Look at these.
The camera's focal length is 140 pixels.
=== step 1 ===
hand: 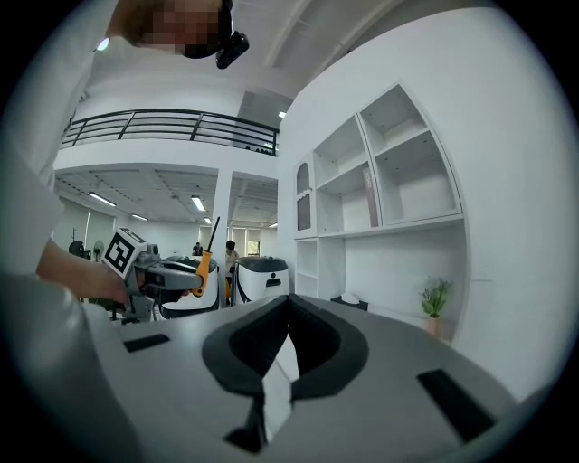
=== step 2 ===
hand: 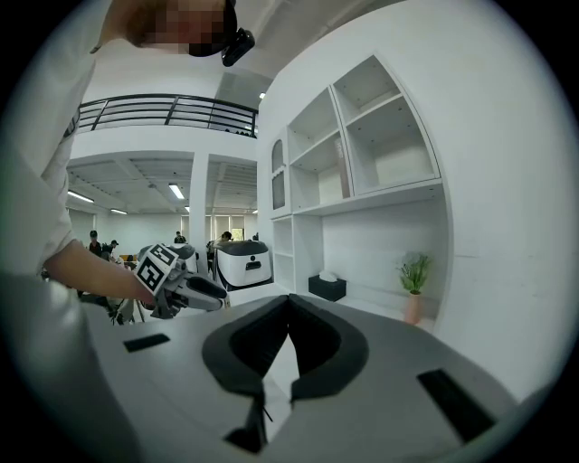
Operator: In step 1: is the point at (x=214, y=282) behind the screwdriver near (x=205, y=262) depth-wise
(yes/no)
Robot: Yes
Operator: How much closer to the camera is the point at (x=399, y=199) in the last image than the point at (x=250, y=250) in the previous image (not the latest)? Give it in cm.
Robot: 488.8
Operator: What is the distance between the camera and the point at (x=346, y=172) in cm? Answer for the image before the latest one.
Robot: 64.3
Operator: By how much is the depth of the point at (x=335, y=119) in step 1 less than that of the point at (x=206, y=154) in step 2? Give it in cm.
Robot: 62.9
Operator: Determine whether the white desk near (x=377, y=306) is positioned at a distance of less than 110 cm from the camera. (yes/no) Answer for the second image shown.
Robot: Yes
